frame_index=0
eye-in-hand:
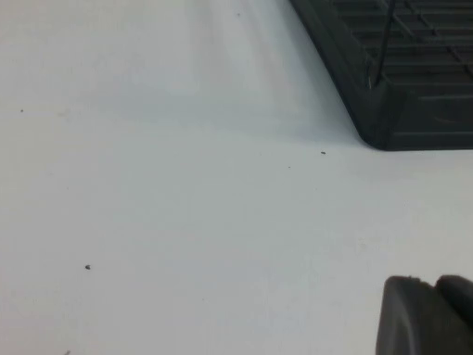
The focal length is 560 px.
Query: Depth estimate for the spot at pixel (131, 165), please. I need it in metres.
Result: I'd estimate 0.366 metres.
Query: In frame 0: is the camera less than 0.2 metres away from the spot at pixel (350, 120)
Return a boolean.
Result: false
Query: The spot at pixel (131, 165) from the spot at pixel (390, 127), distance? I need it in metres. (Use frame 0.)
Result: Estimated: 0.174 metres.
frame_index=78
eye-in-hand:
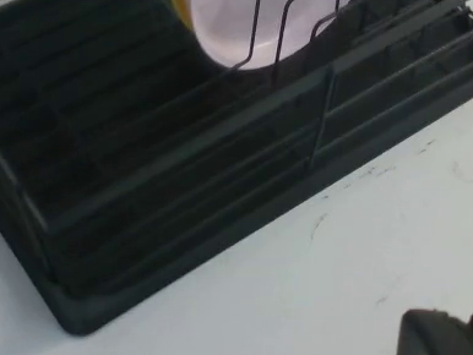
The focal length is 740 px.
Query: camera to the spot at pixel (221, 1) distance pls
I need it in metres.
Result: Depth: 0.531 metres.
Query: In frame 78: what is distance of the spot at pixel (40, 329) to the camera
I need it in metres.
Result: Estimated at 0.483 metres.
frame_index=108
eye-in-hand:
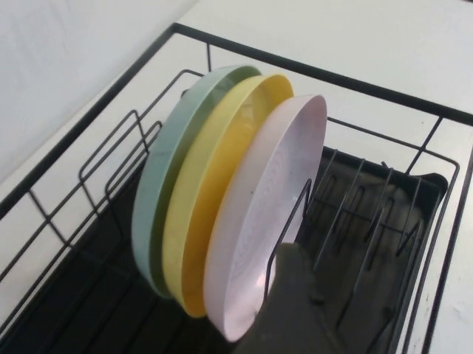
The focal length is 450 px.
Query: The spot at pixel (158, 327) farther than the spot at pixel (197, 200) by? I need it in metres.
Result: Roughly 0.121 metres farther from the camera.
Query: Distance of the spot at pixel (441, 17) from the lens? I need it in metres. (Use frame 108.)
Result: Roughly 0.602 metres.
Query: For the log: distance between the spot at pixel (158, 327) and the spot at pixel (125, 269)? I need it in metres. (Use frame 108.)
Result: Estimated: 0.065 metres.
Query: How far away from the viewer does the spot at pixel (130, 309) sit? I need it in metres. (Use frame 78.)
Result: I'd estimate 0.489 metres.
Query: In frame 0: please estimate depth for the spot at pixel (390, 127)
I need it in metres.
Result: The depth is 0.385 metres.
